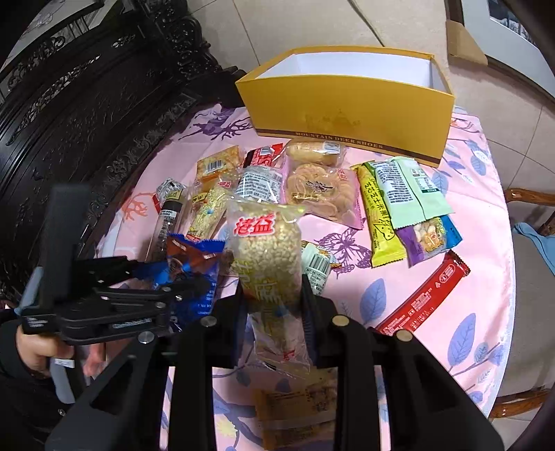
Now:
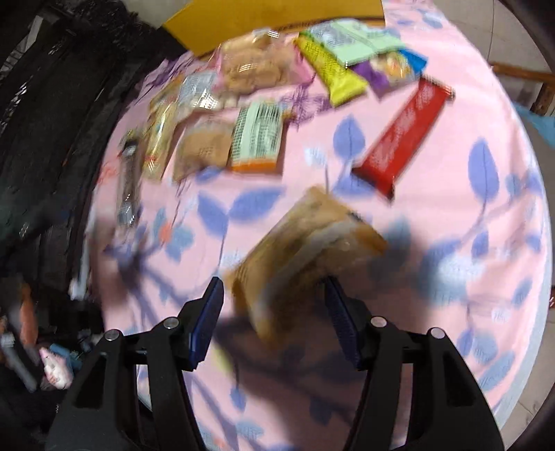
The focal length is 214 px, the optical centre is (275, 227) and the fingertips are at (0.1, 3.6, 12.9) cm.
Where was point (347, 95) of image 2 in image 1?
[386, 260]
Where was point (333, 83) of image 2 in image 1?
[379, 244]
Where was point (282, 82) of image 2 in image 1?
[336, 219]
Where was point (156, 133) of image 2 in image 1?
[204, 215]
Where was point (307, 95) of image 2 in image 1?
[353, 241]
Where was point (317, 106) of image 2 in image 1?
[359, 258]
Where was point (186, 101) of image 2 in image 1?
[242, 201]
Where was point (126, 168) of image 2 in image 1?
[163, 228]
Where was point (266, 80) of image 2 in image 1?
[323, 212]
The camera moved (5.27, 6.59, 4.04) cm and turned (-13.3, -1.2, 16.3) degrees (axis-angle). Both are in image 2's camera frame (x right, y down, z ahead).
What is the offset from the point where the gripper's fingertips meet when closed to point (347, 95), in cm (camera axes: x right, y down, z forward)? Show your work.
Same point in image 1: (386, 260)
Lens distortion: too large to triangulate
Depth by eye: about 14.5 cm
Right of the camera: about 5.9 cm
Down from the camera: about -10.9 cm
From the fingertips = (right, down, depth) - fingertips = (5.9, -10.9, 14.5) - (0.1, 3.6, 12.9) = (5.8, -14.5, 1.6) cm
Would the fingertips close on that exact spot? no
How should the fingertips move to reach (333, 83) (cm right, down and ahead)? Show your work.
Same point in image 1: (379, 244)
Lens distortion: too large to triangulate
Depth by eye: about 14.8 cm
Right of the camera: about 4.9 cm
Down from the camera: about -12.3 cm
From the fingertips = (right, down, depth) - fingertips = (4.9, -12.3, 14.8) - (0.1, 3.6, 12.9) = (4.8, -15.9, 1.9) cm
Would the fingertips close on that exact spot? no
